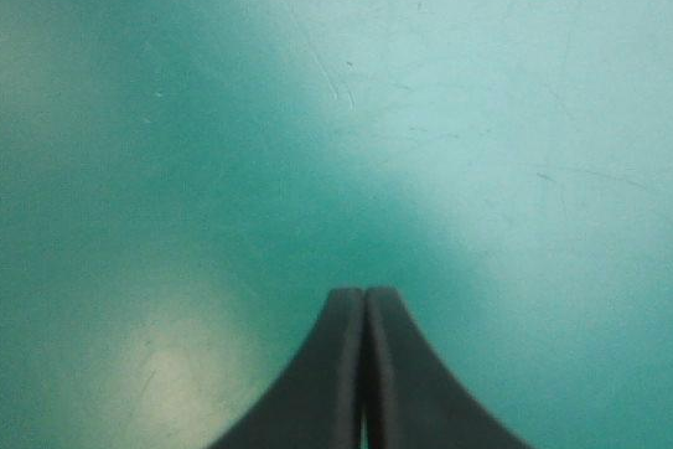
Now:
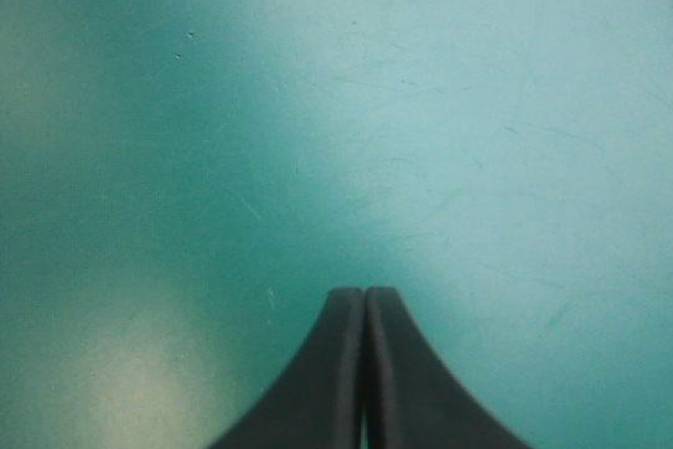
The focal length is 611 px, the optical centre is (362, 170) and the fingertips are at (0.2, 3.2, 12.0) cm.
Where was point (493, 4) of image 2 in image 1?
[514, 25]
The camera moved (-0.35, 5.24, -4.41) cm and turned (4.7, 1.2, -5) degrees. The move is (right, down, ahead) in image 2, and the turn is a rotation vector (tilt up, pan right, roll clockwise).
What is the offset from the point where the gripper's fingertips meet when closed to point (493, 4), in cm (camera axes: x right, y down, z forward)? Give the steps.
Same point in image 1: (514, 25)
Lens distortion: small
Corrected for the turn = (514, 25) rotated by (-4.7, -1.2, 5) degrees = (508, 90)
Disparity in y = 90 − 4 = 86 px
Pixels from centre = 90 − 170 = -80 px
Depth = (focal length × move down − pixels from centre × move ahead) / disparity = (611 × 5.24 − (-80) × (-4.41)) / 86 = (3201.64 − 352.8) / 86 = 2848.84 / 86 = 33.1 cm
Right of the camera = (x − centre x) × depth / focal length = (493 − 362) × 33.1 / 611 = 7.1 cm
Down from the camera = (y − centre y) × depth / focal length = (4 − 170) × 33.1 / 611 = -9.0 cm
Offset = (right, down, depth) − fingertips = (7.1, -9.0, 33.1) − (0.2, 3.2, 12.0) = (6.9, -12.2, 21.1) cm
Between the fingers? no
